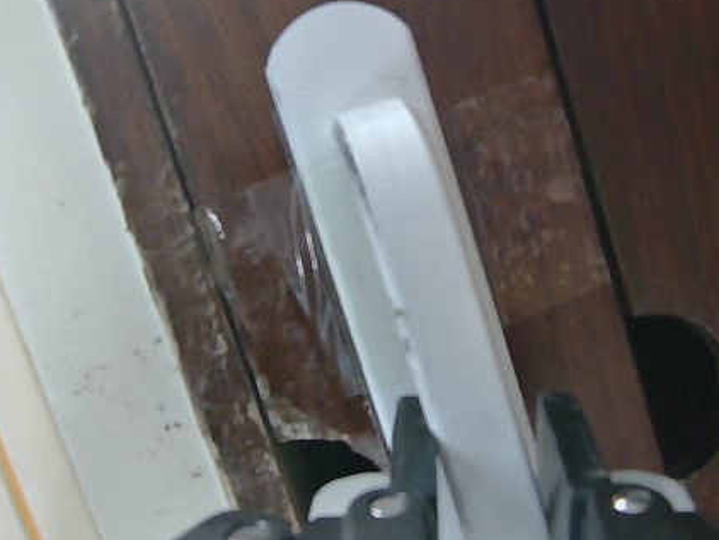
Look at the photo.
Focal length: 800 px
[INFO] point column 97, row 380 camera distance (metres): 0.170
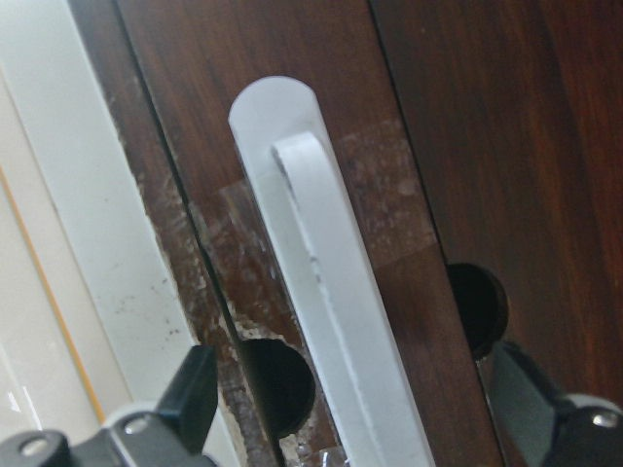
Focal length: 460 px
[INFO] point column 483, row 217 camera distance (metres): 0.168
